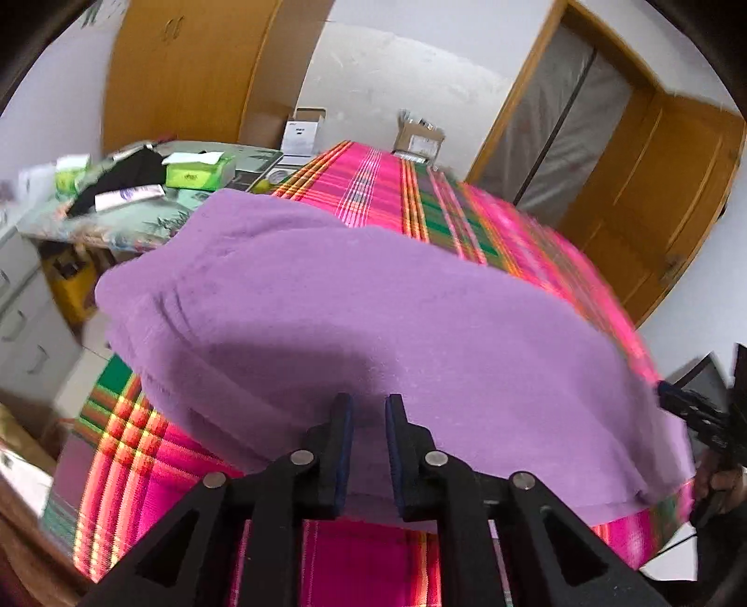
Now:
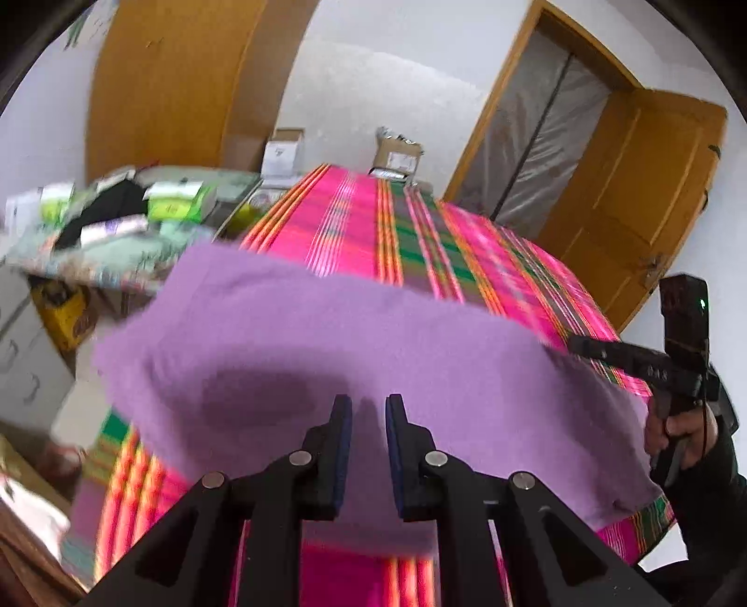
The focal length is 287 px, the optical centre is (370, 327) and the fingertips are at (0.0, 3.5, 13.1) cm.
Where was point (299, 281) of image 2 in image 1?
[328, 229]
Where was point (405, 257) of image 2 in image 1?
[431, 228]
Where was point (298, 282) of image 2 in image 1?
[326, 230]
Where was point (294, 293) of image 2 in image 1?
[322, 242]
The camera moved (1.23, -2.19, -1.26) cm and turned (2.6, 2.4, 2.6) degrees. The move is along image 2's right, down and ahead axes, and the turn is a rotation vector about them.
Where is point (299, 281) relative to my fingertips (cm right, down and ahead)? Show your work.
In image 1: (328, 229)
Lens distortion: too large to triangulate
Depth ≈ 19.0 cm
Right of the camera ≈ -4.9 cm
Down from the camera ≈ -3.1 cm
Offset = (right, down, depth) − fingertips = (-4.9, -3.1, 19.0) − (0.0, 3.5, 13.1) = (-4.9, -6.6, 5.9) cm
Would the fingertips close on that exact spot? no
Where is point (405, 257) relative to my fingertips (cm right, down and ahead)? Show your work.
In image 1: (431, 228)
Lens distortion: too large to triangulate
Depth ≈ 34.9 cm
Right of the camera ≈ 4.3 cm
Down from the camera ≈ -8.8 cm
Offset = (right, down, depth) − fingertips = (4.3, -8.8, 34.9) − (0.0, 3.5, 13.1) = (4.3, -12.3, 21.8) cm
Would the fingertips close on that exact spot? no
